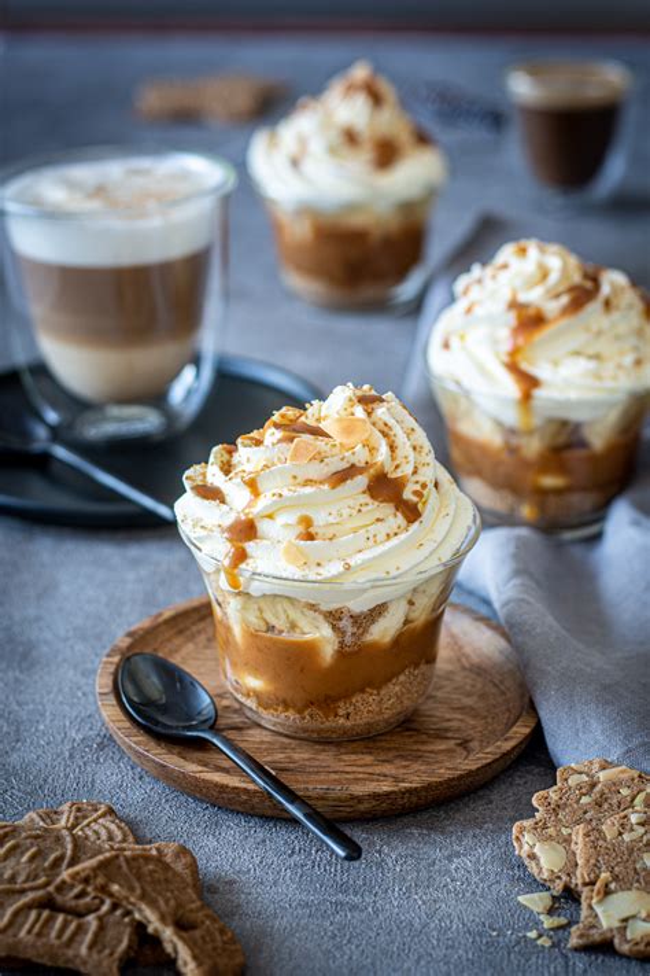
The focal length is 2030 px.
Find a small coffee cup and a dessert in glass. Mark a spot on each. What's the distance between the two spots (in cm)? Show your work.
Small coffee cup: at (568, 117), depth ≈ 111.2 cm
Dessert in glass: at (329, 563), depth ≈ 59.8 cm
Difference in the image plane ≈ 26.1 cm
Depth difference = 111.2 − 59.8 = 51.4 cm
Distance = √(difference in the image plane² + depth difference²) = √(26.1² + 51.4²) = 57.6 cm
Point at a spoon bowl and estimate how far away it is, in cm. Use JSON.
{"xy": [165, 696], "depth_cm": 62.9}
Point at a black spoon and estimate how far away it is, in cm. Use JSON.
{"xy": [198, 719], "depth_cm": 62.1}
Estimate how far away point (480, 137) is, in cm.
131.2
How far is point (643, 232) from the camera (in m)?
1.115
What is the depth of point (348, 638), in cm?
60.5
